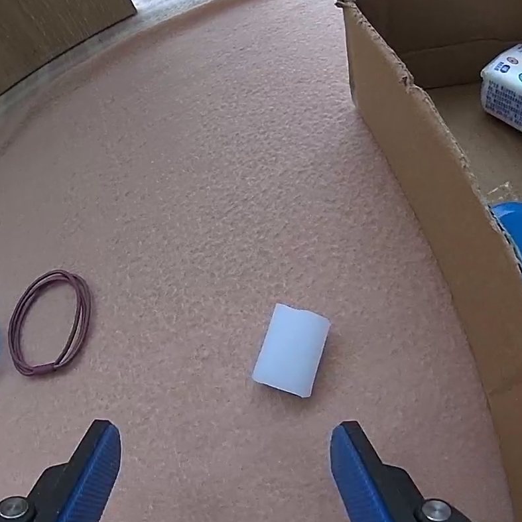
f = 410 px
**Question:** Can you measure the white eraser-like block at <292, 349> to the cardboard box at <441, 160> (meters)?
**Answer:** It's about 0.080 meters.

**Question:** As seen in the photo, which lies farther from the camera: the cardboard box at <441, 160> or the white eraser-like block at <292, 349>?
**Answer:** It would be the white eraser-like block.

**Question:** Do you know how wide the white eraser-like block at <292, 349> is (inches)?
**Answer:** Maybe 0.8 inches.

